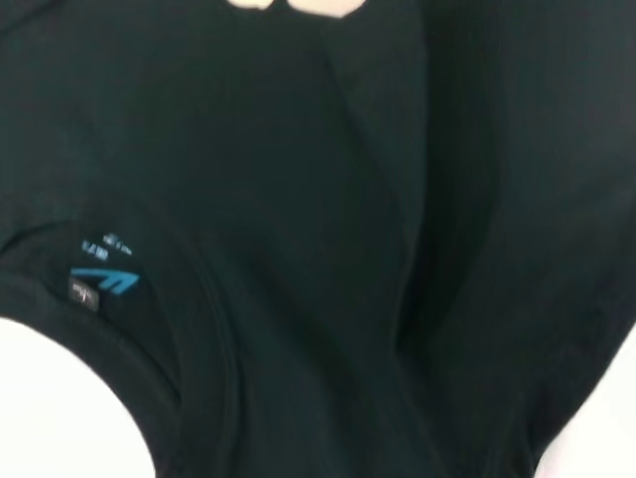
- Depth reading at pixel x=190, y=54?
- 28.4 cm
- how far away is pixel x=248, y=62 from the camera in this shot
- 27.6 cm
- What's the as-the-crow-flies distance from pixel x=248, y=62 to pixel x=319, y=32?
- 3.4 cm
